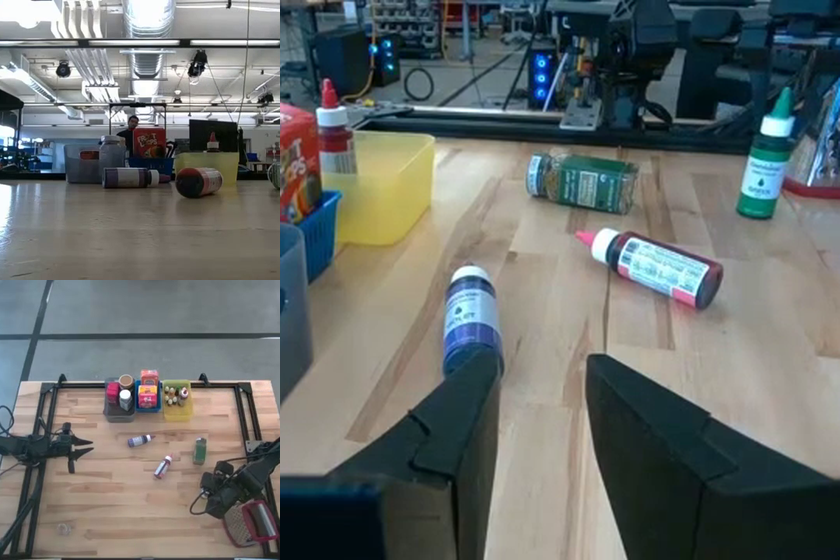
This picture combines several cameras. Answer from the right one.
1. The red-label bottle at pixel (661, 266) — left of the gripper or not? Yes or no?
no
2. Left or right of the gripper: the purple-label bottle at pixel (470, 321)?
left
